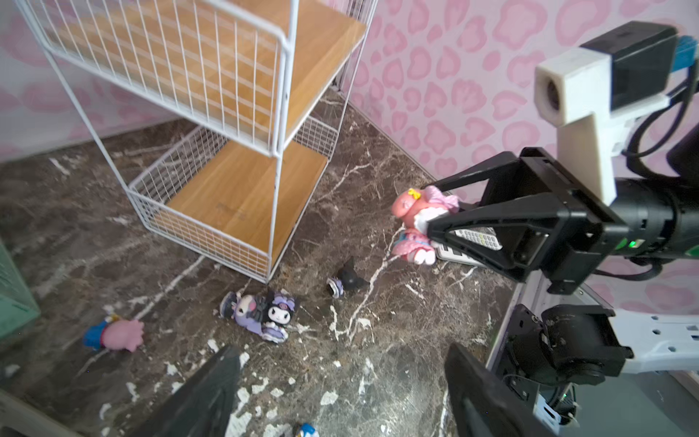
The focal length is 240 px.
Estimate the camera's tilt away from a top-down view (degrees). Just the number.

40

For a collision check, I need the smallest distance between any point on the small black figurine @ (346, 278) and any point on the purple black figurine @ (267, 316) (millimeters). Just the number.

62

